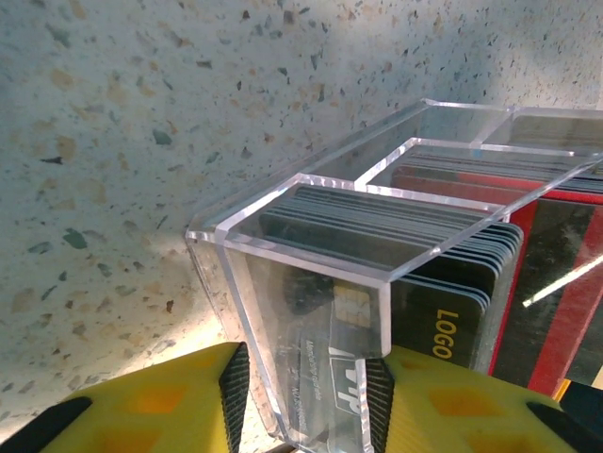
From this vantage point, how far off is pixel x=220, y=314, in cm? 10.5cm
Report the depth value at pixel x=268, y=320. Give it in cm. 9.0cm
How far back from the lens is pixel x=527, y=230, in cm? 8.5cm
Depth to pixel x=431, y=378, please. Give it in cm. 7.0cm
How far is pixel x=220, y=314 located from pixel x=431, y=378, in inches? 2.3in
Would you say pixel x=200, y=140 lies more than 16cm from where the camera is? No
